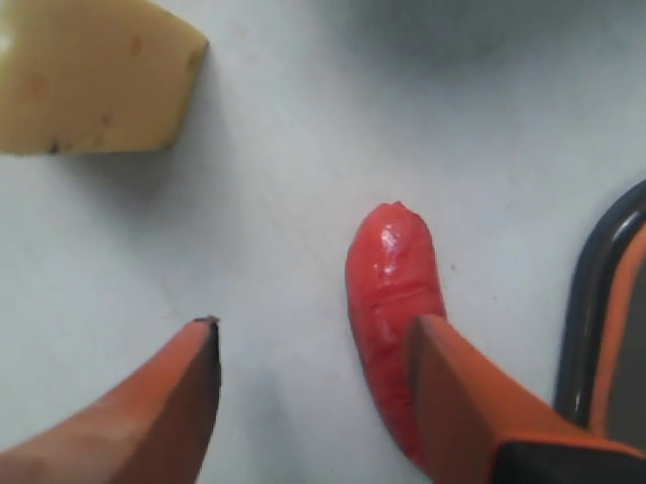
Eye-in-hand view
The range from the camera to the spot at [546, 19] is 15.3 cm.
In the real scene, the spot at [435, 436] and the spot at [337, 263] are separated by 6.5 cm, point to point.
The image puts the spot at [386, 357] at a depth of 14.3 cm.
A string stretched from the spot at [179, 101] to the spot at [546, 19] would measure 11.2 cm.
